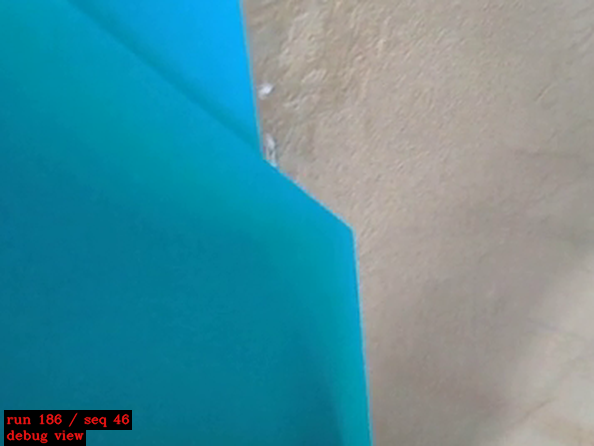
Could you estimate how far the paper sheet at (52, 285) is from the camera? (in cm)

It's roughly 6.2 cm from the lens.

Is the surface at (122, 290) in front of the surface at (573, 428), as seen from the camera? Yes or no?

Yes.

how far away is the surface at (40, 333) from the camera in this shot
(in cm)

Roughly 6.2 cm.

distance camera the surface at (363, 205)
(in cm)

Around 11.0 cm.

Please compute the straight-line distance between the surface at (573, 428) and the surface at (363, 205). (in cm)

Around 22.0 cm, point to point.

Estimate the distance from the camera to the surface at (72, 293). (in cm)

6.4 cm, roughly.

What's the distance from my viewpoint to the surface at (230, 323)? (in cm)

The surface at (230, 323) sits about 8.0 cm away.

